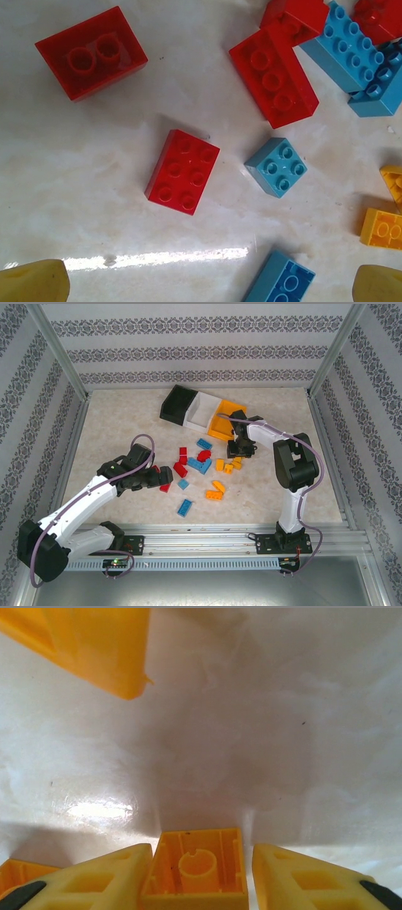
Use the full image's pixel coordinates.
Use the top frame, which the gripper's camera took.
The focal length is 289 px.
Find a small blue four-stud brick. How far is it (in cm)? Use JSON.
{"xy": [276, 166], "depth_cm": 20.0}
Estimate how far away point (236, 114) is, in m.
0.21
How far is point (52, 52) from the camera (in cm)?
14.7
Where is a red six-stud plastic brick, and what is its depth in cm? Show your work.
Pixel: (182, 171)
Opposite edges: (167, 207), (195, 137)
Size in pixels = sqrt((195 - 167)**2 + (207 - 137)**2) = 75 px
Real size ~ 4.7 cm
Depth = focal length * real size / size in pixels = 289 * 4.7 / 75 = 18.1 cm
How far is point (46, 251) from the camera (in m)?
0.18
